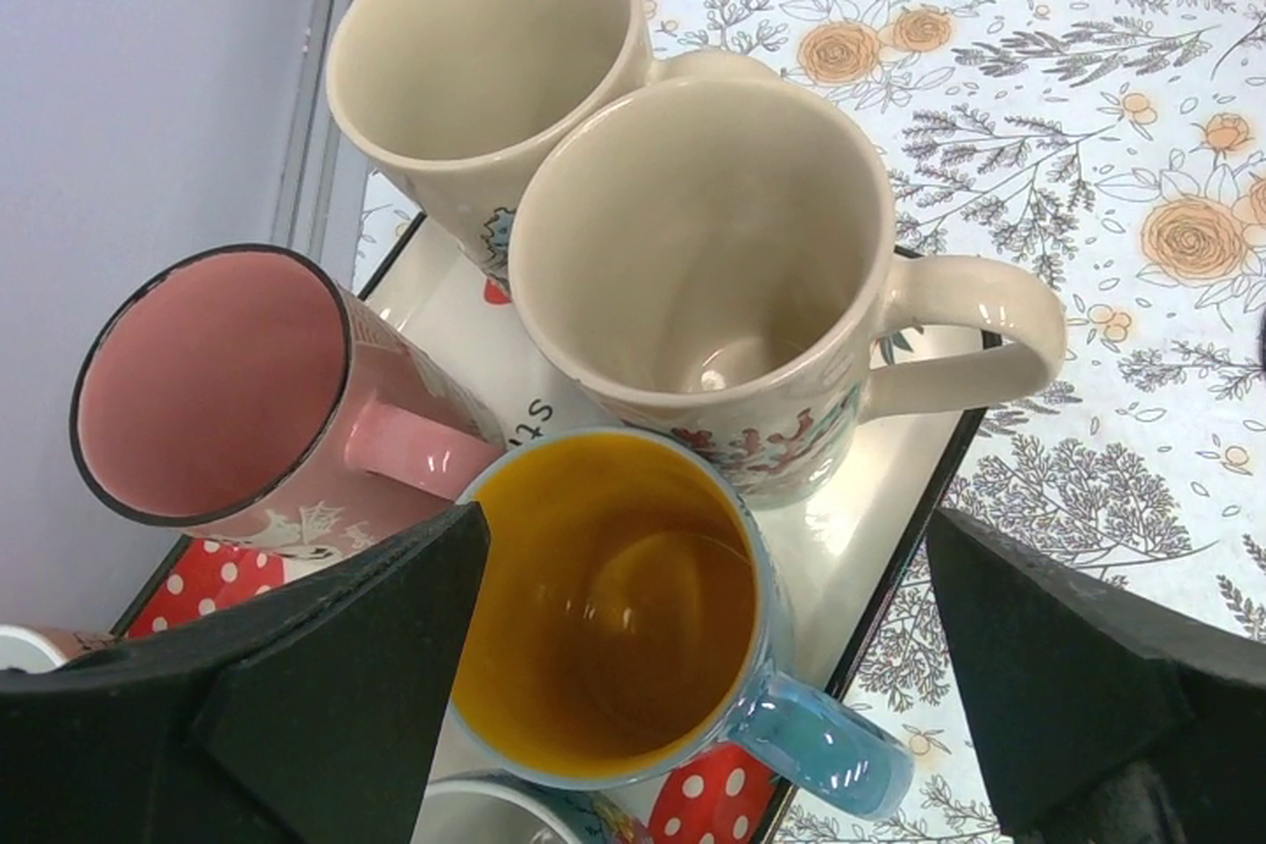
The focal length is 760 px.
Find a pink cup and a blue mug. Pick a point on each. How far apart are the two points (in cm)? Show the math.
Pink cup: at (278, 435), depth ≈ 25.7 cm
Blue mug: at (630, 633), depth ≈ 27.8 cm
Offset across the image ≈ 13.9 cm
Depth offset = 27.8 − 25.7 = 2.1 cm
Total distance = √(offset across the image² + depth offset²) = √(13.9² + 2.1²) = 14.1 cm
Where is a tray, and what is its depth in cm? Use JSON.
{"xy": [843, 537], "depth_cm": 28.4}
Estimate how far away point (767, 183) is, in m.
0.218
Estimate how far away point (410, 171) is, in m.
0.196
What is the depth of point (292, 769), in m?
0.082
